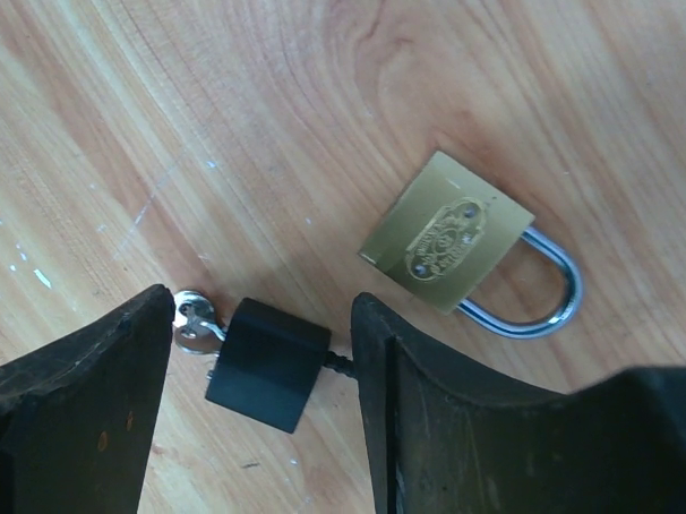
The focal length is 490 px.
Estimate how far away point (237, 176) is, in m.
0.152
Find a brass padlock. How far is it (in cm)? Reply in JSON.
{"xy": [452, 225], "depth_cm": 13.6}
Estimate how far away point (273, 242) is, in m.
0.155
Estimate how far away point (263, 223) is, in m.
0.154
